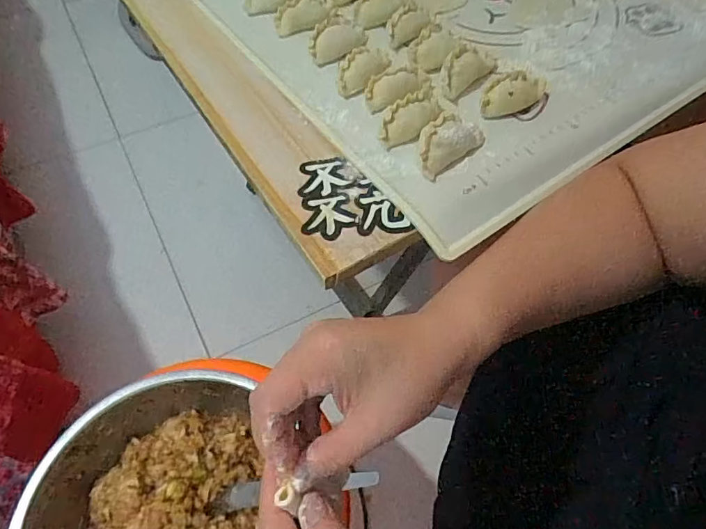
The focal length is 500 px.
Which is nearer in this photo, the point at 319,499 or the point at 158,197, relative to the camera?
the point at 319,499

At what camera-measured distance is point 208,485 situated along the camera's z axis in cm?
42.4

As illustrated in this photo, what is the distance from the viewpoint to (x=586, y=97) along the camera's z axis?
399mm

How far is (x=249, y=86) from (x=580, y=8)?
0.321 metres

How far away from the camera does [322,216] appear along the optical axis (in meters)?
0.337

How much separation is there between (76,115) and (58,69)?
16.8cm

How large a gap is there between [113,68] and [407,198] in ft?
3.599

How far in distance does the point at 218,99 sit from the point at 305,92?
6.9 centimetres

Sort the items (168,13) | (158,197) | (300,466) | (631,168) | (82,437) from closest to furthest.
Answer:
1. (300,466)
2. (631,168)
3. (82,437)
4. (168,13)
5. (158,197)

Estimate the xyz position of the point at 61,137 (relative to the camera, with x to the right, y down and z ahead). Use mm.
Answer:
(-679, -296, 1159)

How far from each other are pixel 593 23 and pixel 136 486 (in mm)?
572

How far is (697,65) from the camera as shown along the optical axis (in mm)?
431

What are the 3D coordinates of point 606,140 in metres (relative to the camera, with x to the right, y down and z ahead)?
(0.195, -0.095, 0.383)

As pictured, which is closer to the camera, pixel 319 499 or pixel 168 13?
pixel 319 499

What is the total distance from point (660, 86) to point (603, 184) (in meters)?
0.142

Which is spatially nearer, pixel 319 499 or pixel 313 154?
pixel 319 499

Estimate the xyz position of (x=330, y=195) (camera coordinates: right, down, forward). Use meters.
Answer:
(-0.016, -0.048, 0.346)

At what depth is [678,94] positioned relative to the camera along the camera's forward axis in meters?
0.409

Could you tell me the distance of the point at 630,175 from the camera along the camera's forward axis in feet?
1.136

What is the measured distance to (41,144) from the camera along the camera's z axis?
1.143m

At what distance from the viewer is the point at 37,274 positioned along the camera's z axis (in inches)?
29.57

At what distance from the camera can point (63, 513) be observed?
0.405 meters

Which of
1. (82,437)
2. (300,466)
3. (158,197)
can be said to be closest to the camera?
(300,466)
